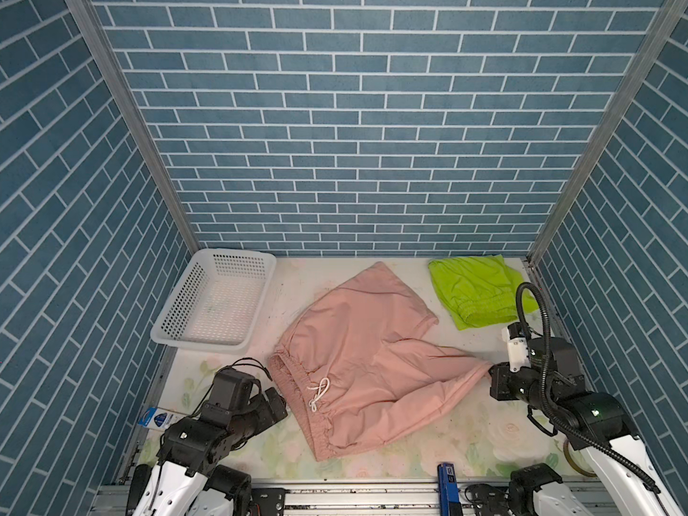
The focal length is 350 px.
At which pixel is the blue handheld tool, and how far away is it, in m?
(447, 473), 0.765 m
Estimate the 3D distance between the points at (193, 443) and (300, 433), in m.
0.393
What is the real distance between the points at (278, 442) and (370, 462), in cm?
22.5
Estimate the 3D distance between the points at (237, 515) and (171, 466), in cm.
27.0
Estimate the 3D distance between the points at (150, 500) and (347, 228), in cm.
90.9
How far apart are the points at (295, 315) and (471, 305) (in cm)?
54.1
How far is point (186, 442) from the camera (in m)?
0.505
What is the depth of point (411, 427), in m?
0.787
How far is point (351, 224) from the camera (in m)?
1.182
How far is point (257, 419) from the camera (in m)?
0.676
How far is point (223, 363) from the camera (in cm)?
98.5
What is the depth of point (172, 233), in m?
1.120
